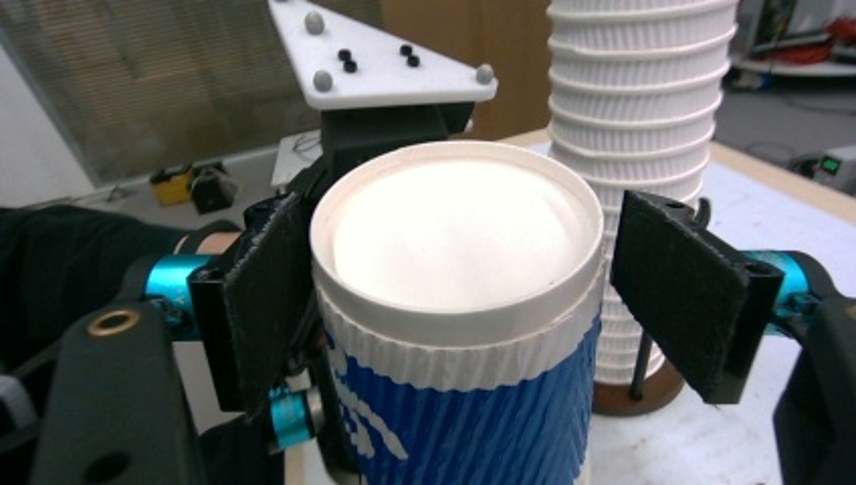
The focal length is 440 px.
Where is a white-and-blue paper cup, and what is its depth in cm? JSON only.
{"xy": [459, 227], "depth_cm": 9.8}
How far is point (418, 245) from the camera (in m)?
0.093
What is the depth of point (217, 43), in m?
2.225
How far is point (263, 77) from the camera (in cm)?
238.7
